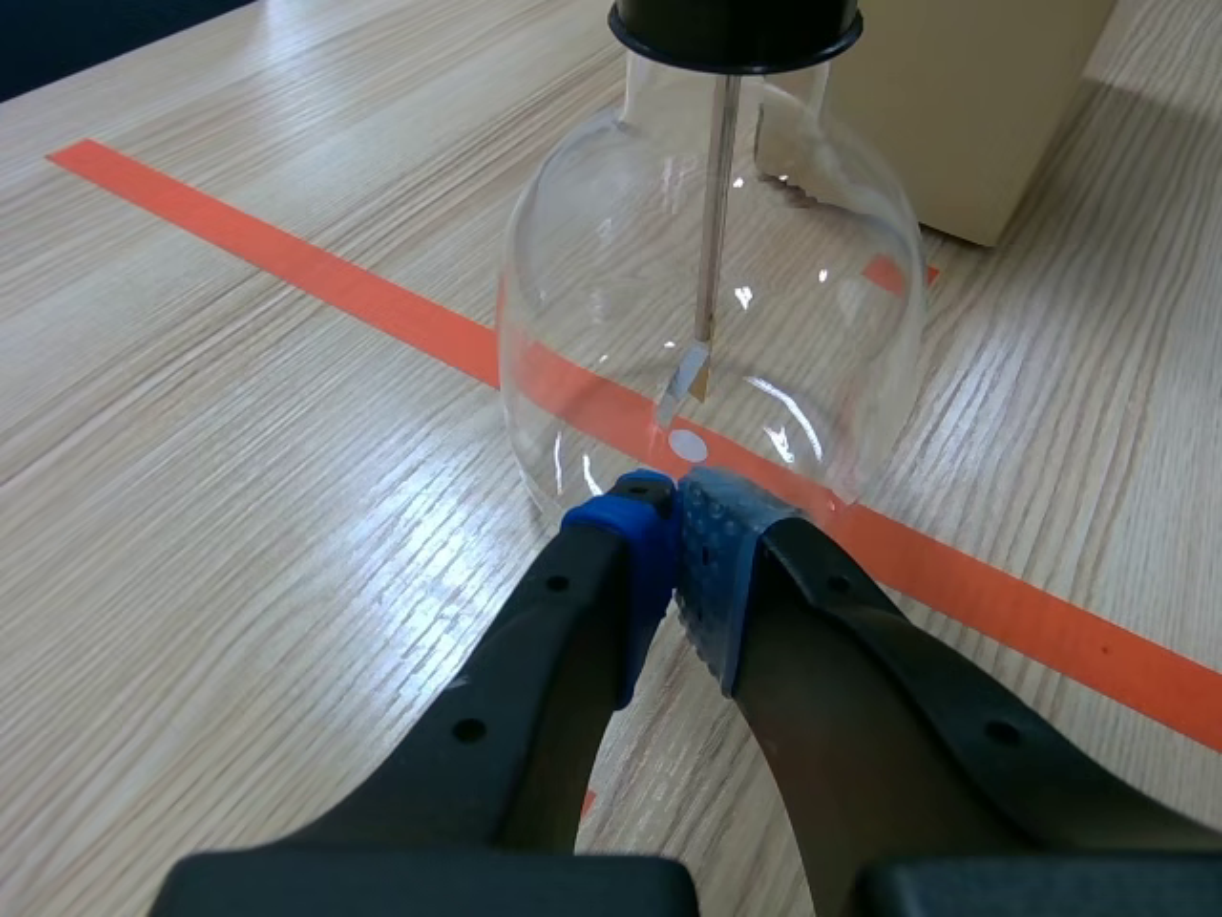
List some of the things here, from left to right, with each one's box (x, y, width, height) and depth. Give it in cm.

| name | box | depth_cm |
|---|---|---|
| orange tape strip | [50, 141, 1172, 610] | 16.8 |
| cardboard box | [756, 0, 359, 246] | 24.3 |

